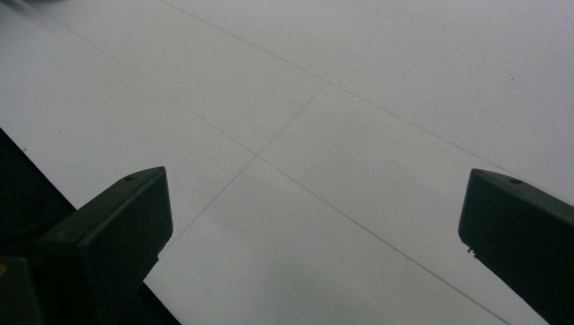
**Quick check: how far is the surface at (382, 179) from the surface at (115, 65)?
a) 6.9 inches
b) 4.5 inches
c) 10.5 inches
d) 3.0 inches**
c) 10.5 inches

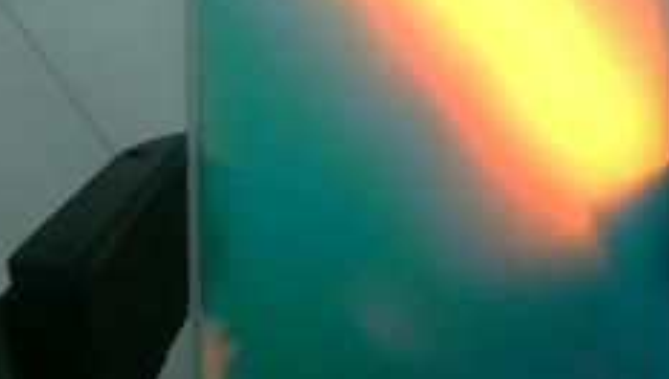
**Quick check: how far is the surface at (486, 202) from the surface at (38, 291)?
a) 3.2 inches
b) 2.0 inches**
b) 2.0 inches

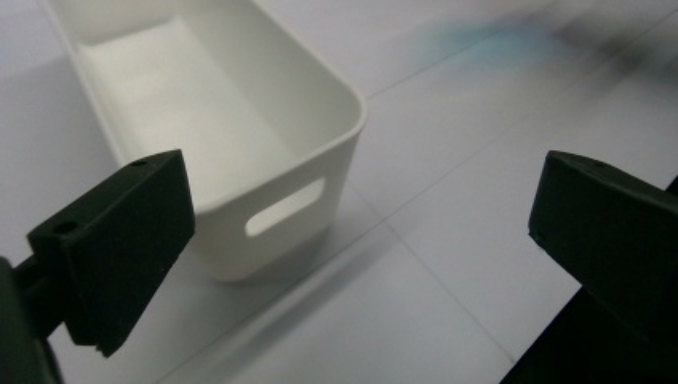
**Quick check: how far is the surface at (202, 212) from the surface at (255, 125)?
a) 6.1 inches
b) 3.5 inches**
a) 6.1 inches

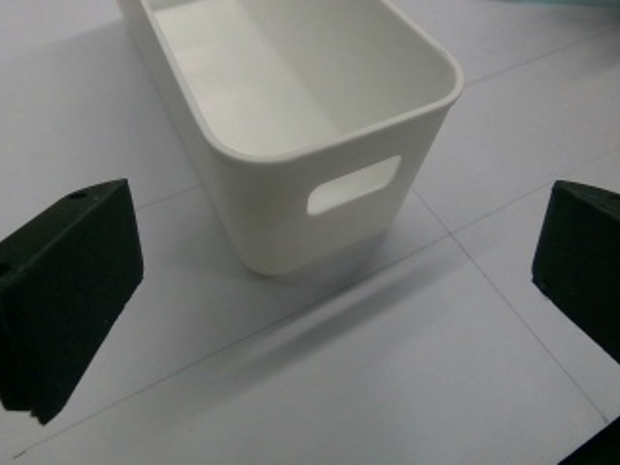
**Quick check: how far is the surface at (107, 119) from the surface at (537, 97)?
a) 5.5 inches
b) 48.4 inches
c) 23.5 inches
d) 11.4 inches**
d) 11.4 inches

